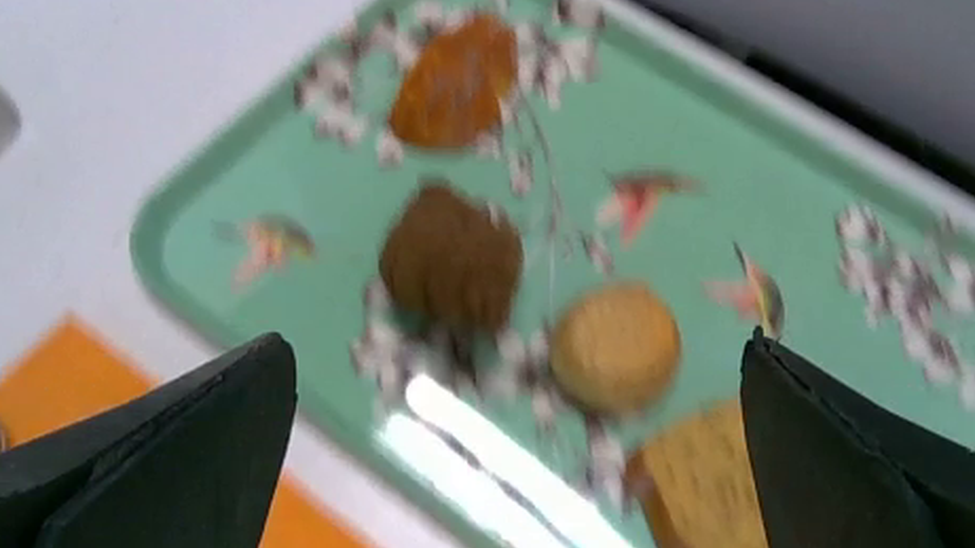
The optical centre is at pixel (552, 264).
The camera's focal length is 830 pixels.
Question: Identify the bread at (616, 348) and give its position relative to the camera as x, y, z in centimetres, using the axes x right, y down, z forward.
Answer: (3.1, 4.0, 40.0)

